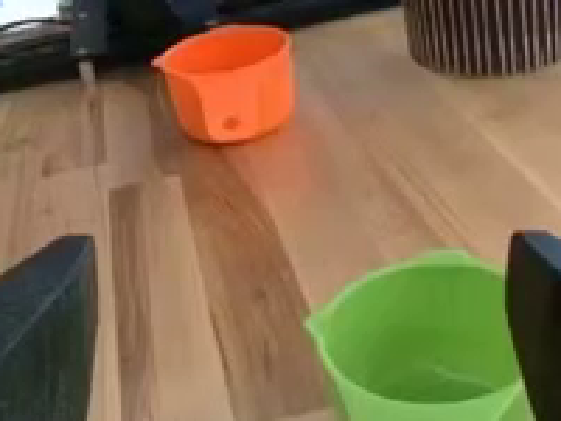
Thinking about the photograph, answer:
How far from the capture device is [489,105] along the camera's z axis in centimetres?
57.6

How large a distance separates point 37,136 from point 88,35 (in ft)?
0.437

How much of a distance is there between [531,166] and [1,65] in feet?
1.467

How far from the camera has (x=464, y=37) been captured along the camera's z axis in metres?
0.606

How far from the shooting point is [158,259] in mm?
478

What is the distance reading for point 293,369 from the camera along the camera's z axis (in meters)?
0.387

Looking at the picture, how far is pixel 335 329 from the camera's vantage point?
34.4cm

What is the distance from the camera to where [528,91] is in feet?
1.925

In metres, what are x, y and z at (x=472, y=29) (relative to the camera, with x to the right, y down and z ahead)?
(0.126, -0.120, 0.600)

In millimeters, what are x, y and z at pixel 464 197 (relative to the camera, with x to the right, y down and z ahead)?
(95, -8, 486)

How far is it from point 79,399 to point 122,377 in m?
0.308

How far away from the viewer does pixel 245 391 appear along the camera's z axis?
14.94 inches

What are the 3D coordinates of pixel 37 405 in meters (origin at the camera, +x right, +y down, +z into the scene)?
(-0.022, 0.017, 0.082)

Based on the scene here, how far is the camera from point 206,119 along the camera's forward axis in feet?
1.897

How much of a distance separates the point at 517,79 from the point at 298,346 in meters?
0.290

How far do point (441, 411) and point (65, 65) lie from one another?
1.799 feet

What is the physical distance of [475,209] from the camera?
47.3 cm
